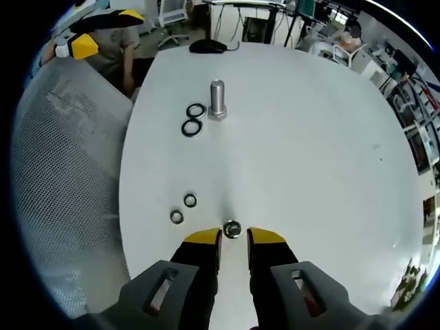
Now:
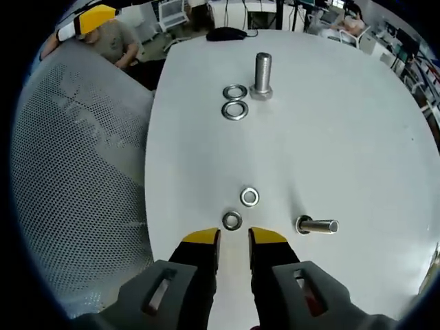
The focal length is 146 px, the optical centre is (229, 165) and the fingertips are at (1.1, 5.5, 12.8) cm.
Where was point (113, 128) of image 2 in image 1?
[97, 130]
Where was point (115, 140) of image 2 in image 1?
[99, 141]
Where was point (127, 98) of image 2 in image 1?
[110, 105]
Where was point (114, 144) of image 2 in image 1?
[97, 144]
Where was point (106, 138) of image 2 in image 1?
[92, 139]
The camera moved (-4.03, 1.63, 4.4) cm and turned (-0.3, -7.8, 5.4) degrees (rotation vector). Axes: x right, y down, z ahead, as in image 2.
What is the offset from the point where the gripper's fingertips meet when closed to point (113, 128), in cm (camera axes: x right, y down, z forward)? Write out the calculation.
Match in image 1: (97, 130)
Lens distortion: too large to triangulate
Depth by eye ≈ 16.1 cm
Right of the camera ≈ -17.3 cm
Down from the camera ≈ -5.5 cm
Offset = (right, down, depth) - fingertips = (-17.3, -5.5, 16.1) - (1.1, 5.5, 12.8) = (-18.4, -11.0, 3.3) cm
Between the fingers? no
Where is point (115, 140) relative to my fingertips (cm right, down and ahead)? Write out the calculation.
Match in image 1: (99, 141)
Lens distortion: too large to triangulate
Depth by eye ≈ 16.4 cm
Right of the camera ≈ -16.6 cm
Down from the camera ≈ -3.6 cm
Offset = (right, down, depth) - fingertips = (-16.6, -3.6, 16.4) - (1.1, 5.5, 12.8) = (-17.7, -9.1, 3.6) cm
Between the fingers? no
